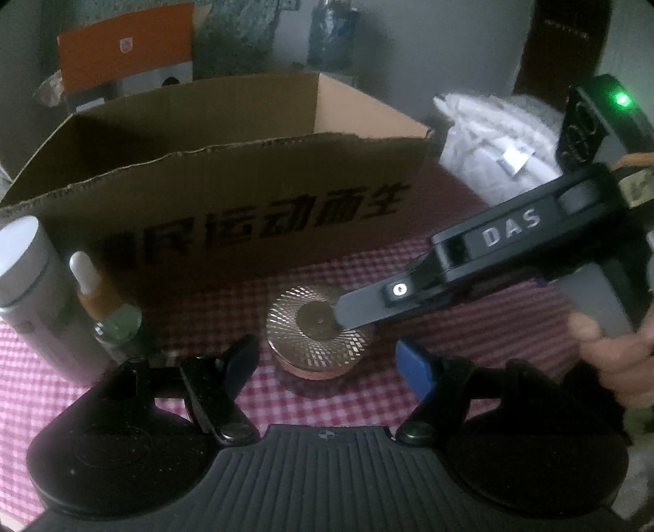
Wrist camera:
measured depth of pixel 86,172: 24.9 cm
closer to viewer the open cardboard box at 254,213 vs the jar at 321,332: the jar
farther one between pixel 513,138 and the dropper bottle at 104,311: pixel 513,138
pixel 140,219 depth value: 14.4 cm
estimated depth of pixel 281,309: 13.6 cm
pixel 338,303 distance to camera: 13.0 cm
